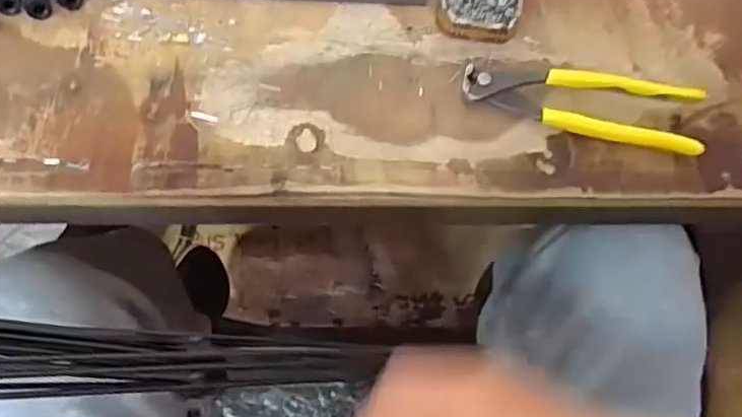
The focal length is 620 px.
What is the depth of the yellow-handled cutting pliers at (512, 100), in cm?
43.8
